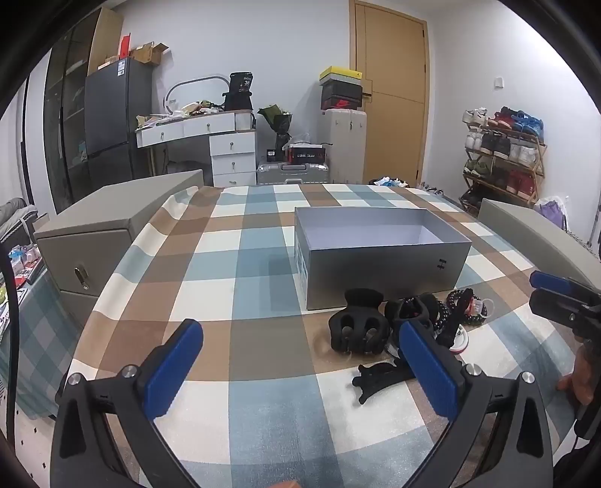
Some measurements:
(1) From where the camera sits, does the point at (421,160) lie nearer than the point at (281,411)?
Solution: no
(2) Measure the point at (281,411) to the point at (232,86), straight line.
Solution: roughly 1.843 meters
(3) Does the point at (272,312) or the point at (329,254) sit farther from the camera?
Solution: the point at (272,312)
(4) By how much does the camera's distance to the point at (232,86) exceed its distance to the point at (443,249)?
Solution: roughly 1.097 meters
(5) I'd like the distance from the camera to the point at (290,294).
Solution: roughly 0.229 meters
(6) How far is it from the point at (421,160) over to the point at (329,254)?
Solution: roughly 2.573 meters
